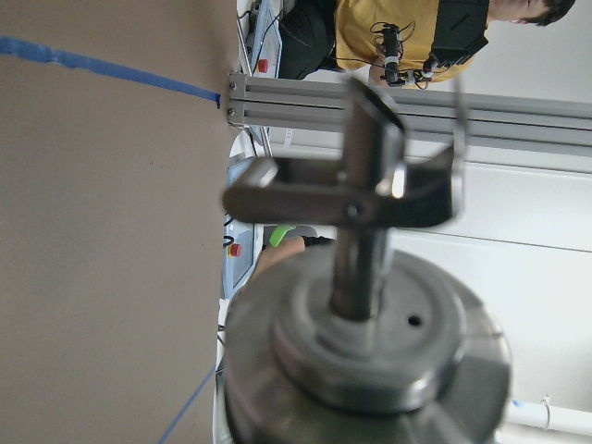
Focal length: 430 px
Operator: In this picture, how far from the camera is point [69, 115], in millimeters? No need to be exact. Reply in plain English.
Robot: Roughly 281 mm.
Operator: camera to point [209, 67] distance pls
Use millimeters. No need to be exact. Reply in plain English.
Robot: Looks like 500 mm.
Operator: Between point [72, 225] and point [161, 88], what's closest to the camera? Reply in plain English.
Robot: Point [72, 225], it seems.
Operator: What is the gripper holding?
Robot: It doesn't appear to be holding anything; only the blurry metal tool itself is seen up close.
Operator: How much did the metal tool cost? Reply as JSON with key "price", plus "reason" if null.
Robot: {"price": null, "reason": "The photo can't show what the tool cost."}
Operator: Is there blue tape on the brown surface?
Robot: Yes, there are strips of blue tape on the brown surface.
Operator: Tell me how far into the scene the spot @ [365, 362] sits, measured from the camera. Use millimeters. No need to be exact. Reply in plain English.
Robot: Roughly 132 mm from the viewpoint.
